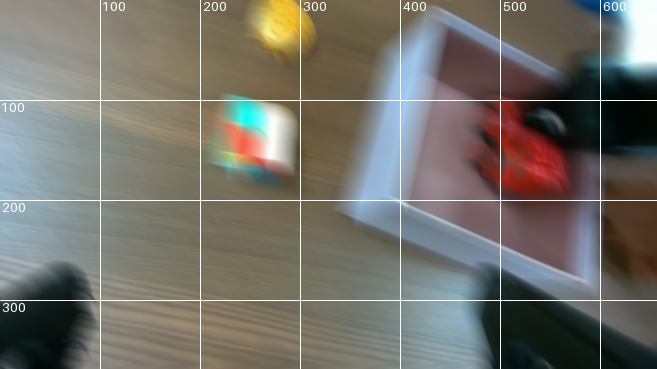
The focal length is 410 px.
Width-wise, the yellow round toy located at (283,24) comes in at 5.0 cm.
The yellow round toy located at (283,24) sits 40.0 cm from the camera.
